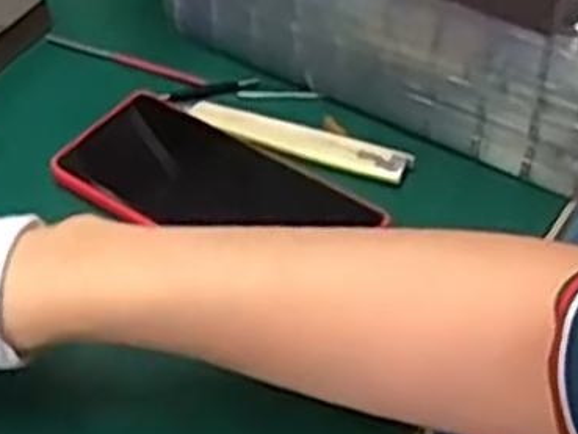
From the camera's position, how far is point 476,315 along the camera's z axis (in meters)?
0.382

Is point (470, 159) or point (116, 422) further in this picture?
point (470, 159)

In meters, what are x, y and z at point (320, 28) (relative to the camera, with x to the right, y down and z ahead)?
(0.017, -0.100, 0.577)

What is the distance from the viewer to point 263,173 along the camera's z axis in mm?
583

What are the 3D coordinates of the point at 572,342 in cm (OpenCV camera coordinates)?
(9.2, 4.0, 36.2)

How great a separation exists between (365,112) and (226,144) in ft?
0.259

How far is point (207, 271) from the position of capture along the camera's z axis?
40.1cm

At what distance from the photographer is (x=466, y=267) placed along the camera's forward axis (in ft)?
1.280

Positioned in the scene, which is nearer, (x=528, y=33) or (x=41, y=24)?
(x=528, y=33)

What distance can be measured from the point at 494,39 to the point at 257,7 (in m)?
0.137

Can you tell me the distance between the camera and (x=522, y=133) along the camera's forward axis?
0.554 m

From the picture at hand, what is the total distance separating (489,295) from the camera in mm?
382

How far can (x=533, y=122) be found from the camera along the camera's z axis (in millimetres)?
547

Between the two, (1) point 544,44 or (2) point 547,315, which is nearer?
(2) point 547,315

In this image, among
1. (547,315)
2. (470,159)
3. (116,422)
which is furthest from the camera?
(470,159)

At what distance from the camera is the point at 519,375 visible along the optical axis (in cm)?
38.2

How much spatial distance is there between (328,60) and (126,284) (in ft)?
0.754

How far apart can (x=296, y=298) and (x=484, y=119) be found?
0.690 ft

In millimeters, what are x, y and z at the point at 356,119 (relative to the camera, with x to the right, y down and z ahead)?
(37, -53, 596)

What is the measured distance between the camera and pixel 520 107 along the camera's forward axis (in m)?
0.545

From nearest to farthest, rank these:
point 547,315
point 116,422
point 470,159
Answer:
point 547,315 → point 116,422 → point 470,159

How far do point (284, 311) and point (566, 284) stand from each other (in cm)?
9.8

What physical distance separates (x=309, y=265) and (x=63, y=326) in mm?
94
